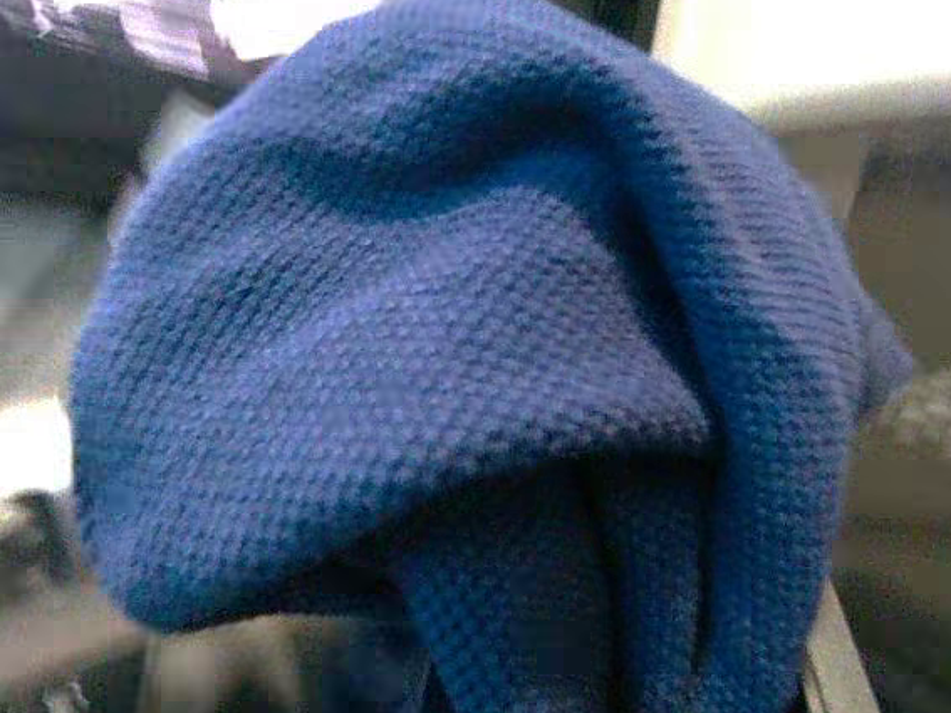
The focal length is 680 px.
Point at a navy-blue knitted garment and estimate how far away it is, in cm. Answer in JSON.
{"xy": [487, 341], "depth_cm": 5.4}
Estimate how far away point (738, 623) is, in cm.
6.0
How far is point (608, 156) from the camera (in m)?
0.059
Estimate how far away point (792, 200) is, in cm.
6.4
